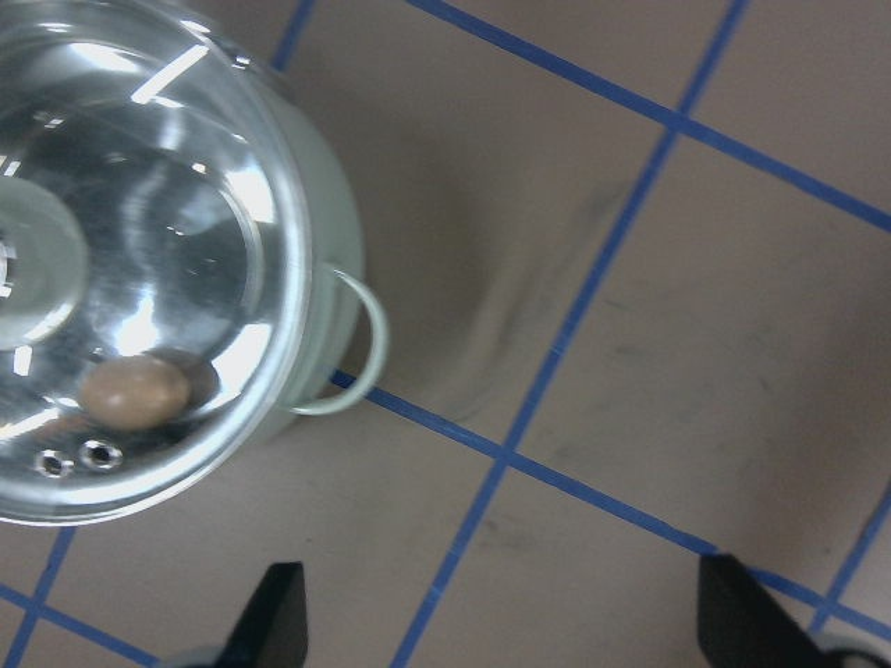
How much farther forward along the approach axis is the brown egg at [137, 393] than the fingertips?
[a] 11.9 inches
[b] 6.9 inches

[b] 6.9 inches

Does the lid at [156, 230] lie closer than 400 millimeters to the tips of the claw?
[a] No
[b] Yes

[b] Yes

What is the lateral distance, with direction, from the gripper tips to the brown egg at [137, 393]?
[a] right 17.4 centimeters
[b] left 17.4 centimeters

[b] left 17.4 centimeters

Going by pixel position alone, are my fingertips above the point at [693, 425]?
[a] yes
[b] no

[b] no

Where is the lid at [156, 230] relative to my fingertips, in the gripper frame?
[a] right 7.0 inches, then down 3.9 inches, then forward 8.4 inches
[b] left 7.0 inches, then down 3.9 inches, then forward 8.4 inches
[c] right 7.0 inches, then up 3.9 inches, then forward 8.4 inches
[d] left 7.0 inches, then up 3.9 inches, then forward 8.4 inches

[d] left 7.0 inches, then up 3.9 inches, then forward 8.4 inches

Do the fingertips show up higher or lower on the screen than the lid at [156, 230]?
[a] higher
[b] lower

[b] lower

